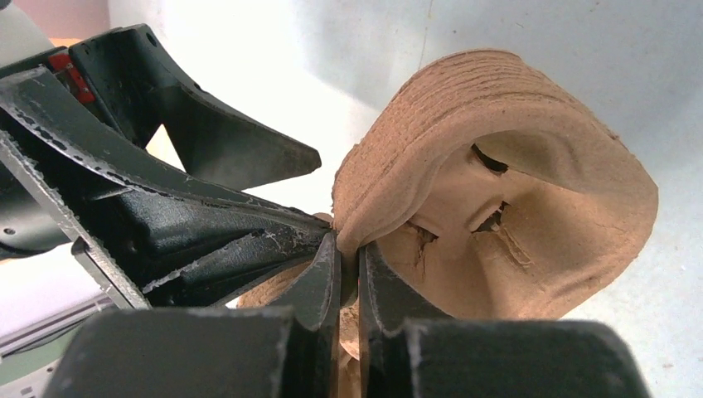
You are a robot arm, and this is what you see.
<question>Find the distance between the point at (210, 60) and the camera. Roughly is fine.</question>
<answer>35 cm</answer>
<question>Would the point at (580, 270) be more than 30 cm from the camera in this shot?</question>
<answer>no</answer>
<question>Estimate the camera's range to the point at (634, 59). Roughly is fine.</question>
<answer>16 cm</answer>
